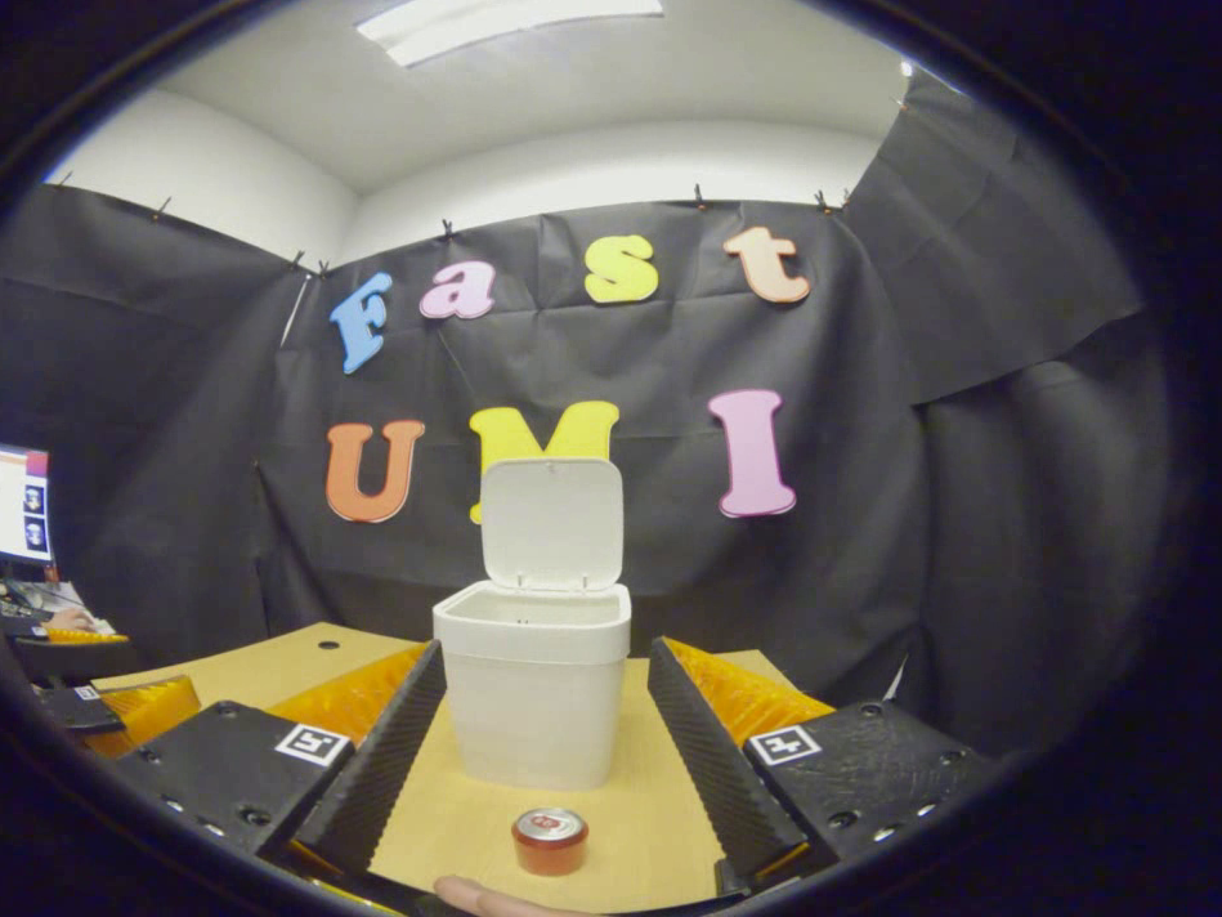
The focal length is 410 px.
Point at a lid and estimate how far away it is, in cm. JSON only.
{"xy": [551, 496], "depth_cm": 55.8}
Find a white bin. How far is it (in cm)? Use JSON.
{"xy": [540, 593], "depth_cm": 55.0}
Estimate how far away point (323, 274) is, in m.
1.267
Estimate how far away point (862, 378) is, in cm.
73.7
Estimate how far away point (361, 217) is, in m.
1.812
